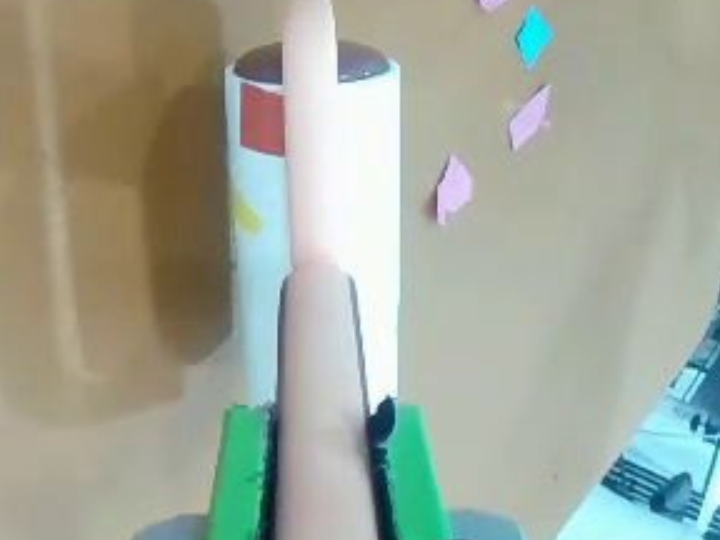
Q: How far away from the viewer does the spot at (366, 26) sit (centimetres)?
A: approx. 30.1 centimetres
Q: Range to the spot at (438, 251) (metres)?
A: approx. 0.386 metres
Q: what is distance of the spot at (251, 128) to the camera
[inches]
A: approx. 7.5 inches
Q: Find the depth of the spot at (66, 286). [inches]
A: approx. 8.8 inches
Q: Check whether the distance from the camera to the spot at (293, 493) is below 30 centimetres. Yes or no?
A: yes
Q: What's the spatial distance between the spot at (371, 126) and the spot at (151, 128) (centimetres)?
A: approx. 7.2 centimetres
